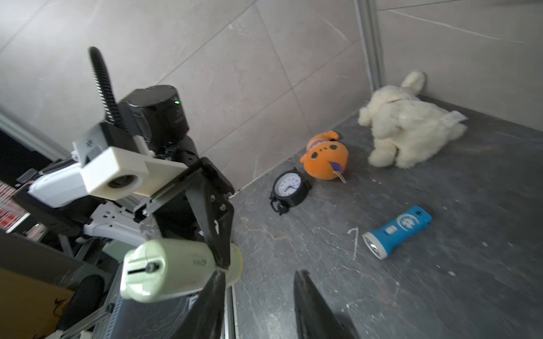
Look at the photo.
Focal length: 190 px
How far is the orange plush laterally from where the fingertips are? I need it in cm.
right 15.5 centimetres
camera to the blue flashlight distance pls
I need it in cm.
34.5 centimetres
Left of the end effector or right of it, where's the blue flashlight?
right
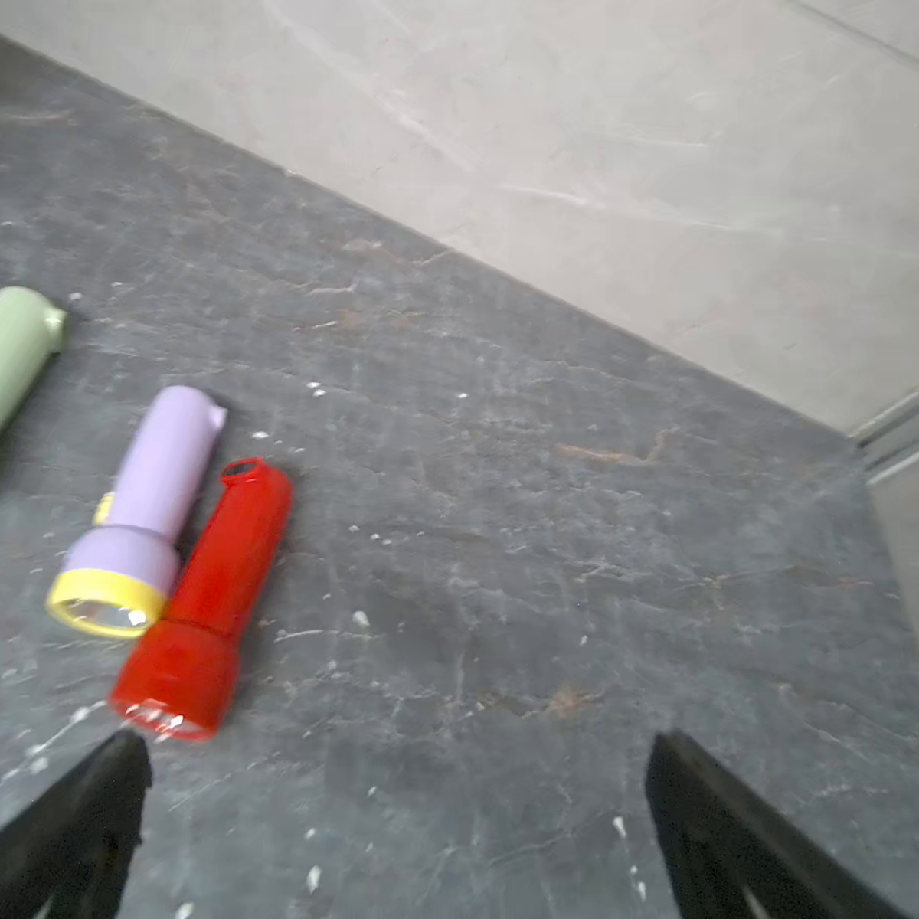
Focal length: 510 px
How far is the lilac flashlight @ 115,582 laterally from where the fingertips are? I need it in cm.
left 12.3 centimetres
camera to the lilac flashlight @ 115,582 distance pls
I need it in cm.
21.4 centimetres
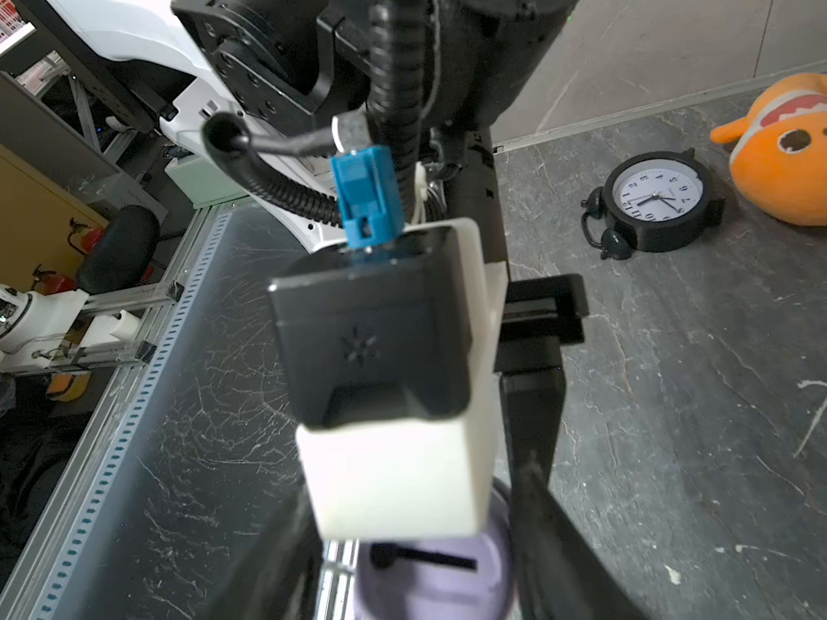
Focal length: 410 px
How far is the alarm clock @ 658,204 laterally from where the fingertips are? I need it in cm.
right 25.1 centimetres
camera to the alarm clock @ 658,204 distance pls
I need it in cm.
44.3 centimetres
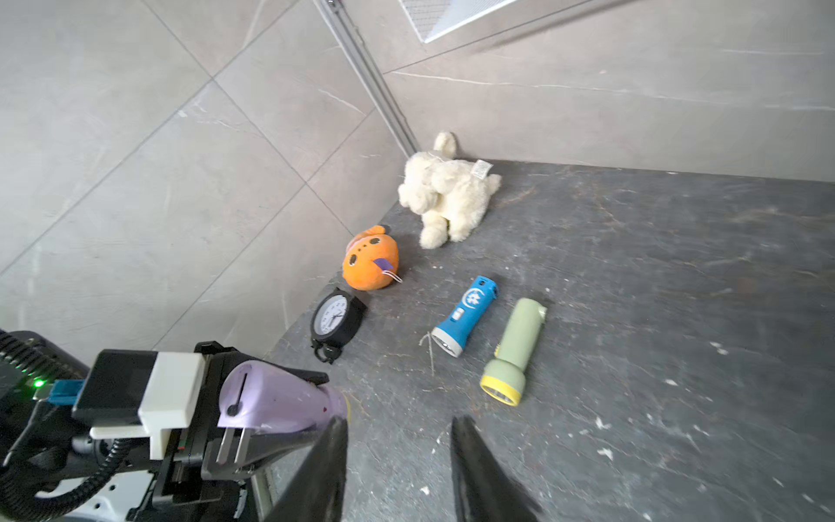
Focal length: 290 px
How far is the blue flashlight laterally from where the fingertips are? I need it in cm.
right 6.2 centimetres
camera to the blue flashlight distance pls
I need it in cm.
39.5 centimetres
